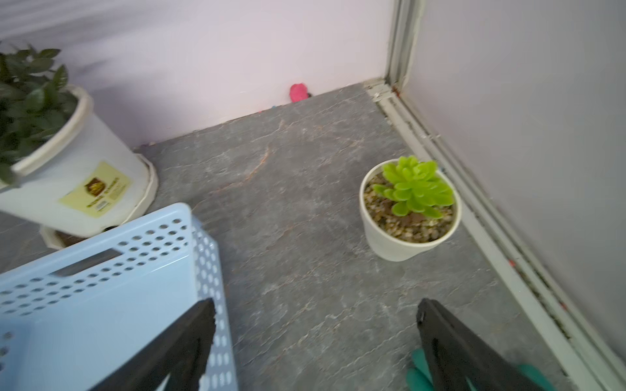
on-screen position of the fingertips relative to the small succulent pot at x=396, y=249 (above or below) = below
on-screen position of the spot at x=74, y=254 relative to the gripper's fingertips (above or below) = above
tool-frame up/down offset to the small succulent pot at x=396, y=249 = 2 inches down
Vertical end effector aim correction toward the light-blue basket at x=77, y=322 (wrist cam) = down
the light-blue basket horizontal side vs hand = left
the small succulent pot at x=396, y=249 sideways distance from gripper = 3 inches right
